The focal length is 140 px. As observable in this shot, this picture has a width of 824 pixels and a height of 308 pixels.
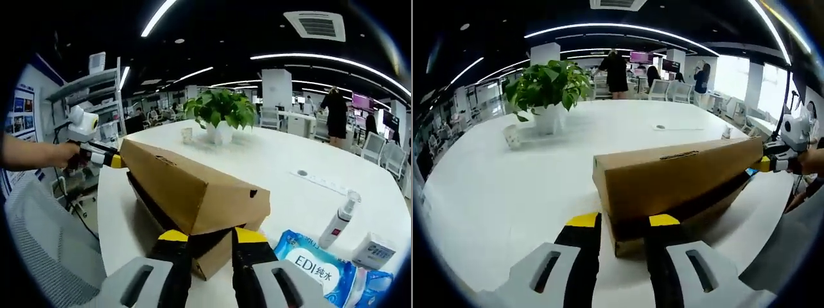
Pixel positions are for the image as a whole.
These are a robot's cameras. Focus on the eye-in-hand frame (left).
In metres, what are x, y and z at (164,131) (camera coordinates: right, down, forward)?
(-0.453, -0.324, 1.224)

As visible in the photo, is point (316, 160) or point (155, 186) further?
point (316, 160)

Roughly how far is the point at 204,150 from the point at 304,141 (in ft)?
2.230

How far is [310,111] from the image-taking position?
12.598 feet

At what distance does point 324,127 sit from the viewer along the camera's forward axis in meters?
2.031

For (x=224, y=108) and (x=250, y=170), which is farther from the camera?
(x=224, y=108)

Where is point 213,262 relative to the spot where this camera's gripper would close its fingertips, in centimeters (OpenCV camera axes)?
(-0.9, 6.5, 0.8)

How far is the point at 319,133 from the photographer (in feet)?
7.099

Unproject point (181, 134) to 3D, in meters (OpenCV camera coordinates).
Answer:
(-0.240, -0.235, 1.012)

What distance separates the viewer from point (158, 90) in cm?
530.2

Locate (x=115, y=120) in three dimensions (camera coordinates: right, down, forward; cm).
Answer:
(-153.0, -70.2, 168.9)

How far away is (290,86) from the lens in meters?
4.167

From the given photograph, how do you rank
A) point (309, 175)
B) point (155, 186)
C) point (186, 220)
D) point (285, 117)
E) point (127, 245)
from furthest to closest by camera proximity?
point (285, 117) → point (309, 175) → point (127, 245) → point (155, 186) → point (186, 220)

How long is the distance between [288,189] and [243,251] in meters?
0.335

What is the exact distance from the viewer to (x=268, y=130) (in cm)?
101.2

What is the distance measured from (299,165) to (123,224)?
60.4 centimetres

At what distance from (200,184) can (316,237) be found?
0.276 m

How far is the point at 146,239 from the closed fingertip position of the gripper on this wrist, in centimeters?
19.5

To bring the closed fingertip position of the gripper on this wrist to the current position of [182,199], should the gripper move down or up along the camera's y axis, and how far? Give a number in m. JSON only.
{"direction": "up", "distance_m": 0.032}

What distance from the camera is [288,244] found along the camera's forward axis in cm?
16.2

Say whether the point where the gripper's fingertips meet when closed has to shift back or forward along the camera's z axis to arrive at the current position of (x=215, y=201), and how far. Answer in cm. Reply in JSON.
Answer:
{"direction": "back", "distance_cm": 4.0}

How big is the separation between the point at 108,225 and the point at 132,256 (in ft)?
0.405

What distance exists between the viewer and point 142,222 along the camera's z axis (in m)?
0.259

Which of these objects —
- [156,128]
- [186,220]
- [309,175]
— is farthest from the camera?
[156,128]

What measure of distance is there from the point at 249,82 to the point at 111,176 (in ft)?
20.587

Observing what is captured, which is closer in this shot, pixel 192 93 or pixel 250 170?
pixel 250 170

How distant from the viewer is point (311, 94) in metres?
4.391
